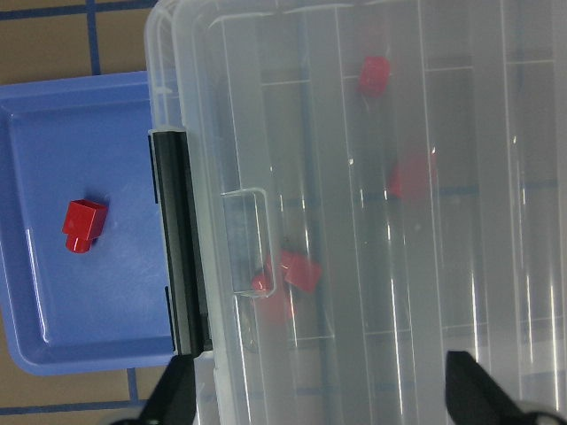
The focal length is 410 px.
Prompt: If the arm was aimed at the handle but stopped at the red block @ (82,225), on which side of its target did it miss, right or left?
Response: Left

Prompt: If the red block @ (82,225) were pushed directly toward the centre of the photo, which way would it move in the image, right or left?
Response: Right

